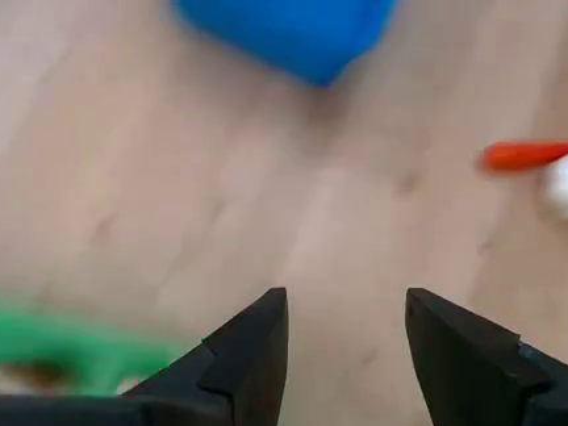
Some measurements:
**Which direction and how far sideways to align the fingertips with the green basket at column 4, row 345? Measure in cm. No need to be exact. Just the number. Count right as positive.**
-14

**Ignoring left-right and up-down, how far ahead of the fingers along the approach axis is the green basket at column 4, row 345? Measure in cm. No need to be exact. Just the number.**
6

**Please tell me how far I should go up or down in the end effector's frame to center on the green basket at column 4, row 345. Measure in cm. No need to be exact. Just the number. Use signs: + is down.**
5

